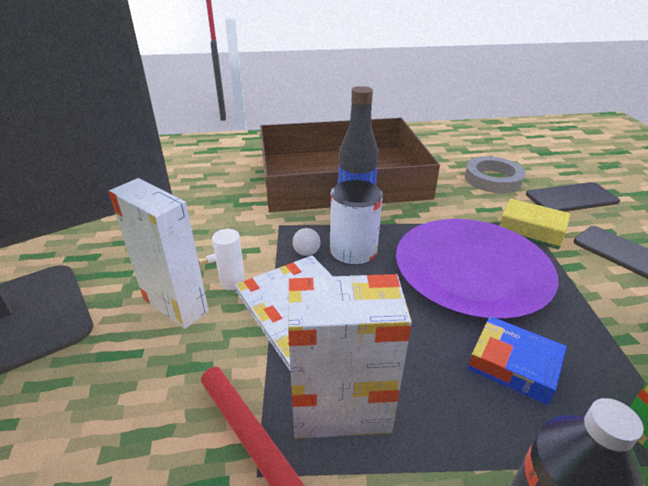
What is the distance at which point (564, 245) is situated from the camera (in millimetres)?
719

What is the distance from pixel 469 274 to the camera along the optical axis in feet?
2.145

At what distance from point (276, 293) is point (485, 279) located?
0.989 feet

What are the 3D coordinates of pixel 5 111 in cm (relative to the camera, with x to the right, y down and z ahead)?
(-32.7, -13.5, 45.7)

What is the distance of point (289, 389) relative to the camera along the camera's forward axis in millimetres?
499

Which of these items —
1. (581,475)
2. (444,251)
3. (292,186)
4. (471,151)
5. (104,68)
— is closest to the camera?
(581,475)

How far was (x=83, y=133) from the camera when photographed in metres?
0.509

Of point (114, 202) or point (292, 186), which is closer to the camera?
point (114, 202)

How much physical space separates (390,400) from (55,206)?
442 millimetres

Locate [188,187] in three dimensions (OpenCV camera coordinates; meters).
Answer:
(-0.263, -0.108, 0.864)

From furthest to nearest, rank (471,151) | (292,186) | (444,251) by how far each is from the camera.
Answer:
(471,151), (292,186), (444,251)

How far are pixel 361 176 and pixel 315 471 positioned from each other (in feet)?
1.336

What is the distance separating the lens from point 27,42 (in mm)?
439

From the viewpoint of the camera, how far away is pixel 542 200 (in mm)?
817

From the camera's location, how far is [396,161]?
3.126ft

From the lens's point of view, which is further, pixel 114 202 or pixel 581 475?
pixel 114 202

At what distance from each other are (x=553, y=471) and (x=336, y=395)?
18.1 cm

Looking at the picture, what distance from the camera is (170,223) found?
0.487m

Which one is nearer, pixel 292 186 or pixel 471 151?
pixel 292 186

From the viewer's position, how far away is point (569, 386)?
0.503m

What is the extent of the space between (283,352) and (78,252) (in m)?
0.395

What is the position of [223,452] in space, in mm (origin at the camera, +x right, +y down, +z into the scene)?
(-100, 207, 440)

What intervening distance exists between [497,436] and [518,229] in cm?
37.4
